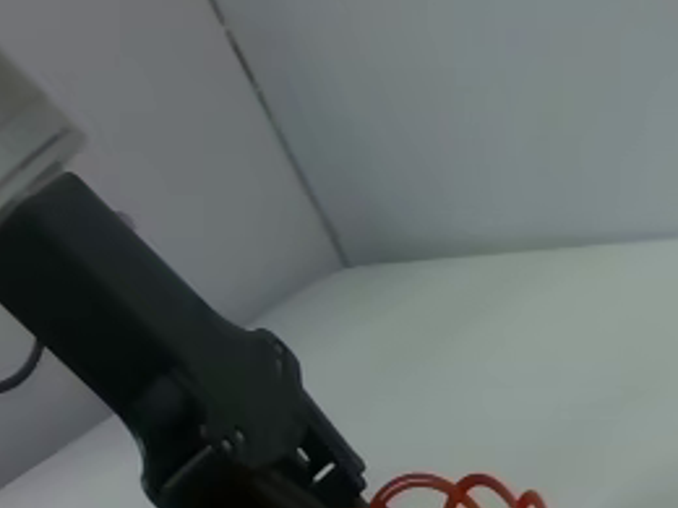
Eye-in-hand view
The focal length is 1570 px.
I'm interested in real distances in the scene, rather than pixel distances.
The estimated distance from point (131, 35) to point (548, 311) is 14 in.
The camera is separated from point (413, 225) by 36 in.
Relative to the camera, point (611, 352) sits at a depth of 24 in.
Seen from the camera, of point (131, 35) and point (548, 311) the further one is point (131, 35).
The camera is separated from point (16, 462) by 36 in.
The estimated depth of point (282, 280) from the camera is 40 in.
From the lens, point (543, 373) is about 25 in away.
